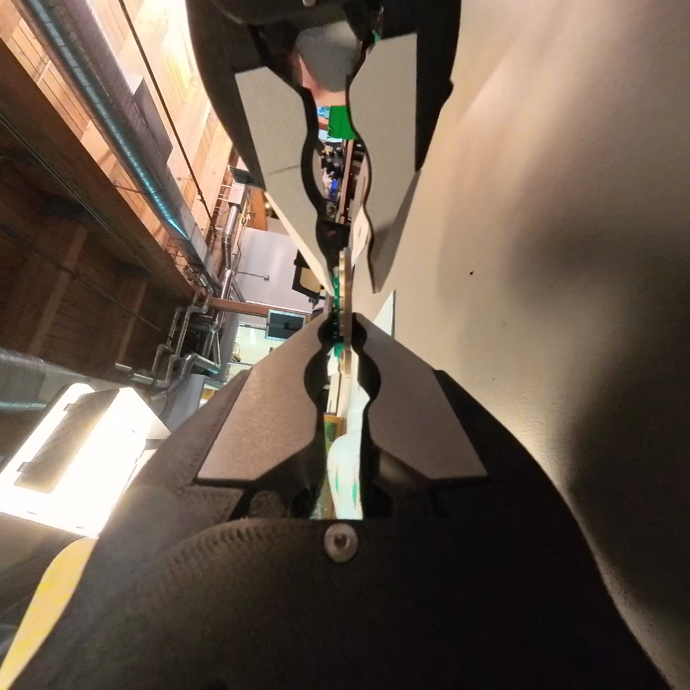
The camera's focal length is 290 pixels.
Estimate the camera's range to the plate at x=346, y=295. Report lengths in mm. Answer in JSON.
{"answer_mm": 118}
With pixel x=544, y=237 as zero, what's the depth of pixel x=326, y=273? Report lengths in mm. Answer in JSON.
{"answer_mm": 49}
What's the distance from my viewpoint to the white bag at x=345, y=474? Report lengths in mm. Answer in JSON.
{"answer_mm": 281}
